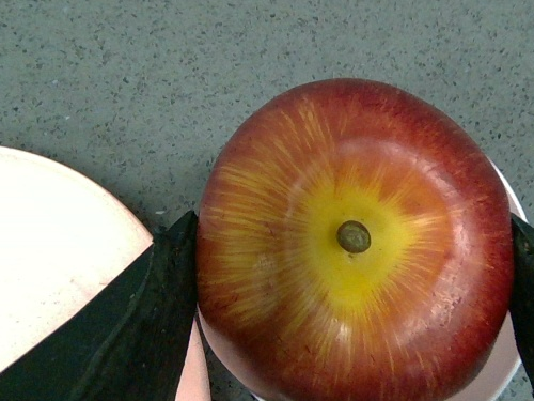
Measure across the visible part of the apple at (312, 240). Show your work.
Physical size ~ 6.4 cm
Endpoints: (198, 240), (511, 240)
Size in pixels = 511 - 198 = 313 px
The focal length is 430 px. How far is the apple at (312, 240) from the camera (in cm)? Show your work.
Distance from the camera = focal length * physical size / size in pixels = 430 * 6.4 / 313 = 8.8 cm
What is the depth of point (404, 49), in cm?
24.5
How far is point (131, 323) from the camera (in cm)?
6.6
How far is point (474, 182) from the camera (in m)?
0.087
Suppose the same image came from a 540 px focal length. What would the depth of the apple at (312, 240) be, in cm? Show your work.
Distance from the camera = focal length * physical size / size in pixels = 540 * 6.4 / 313 = 11.0 cm
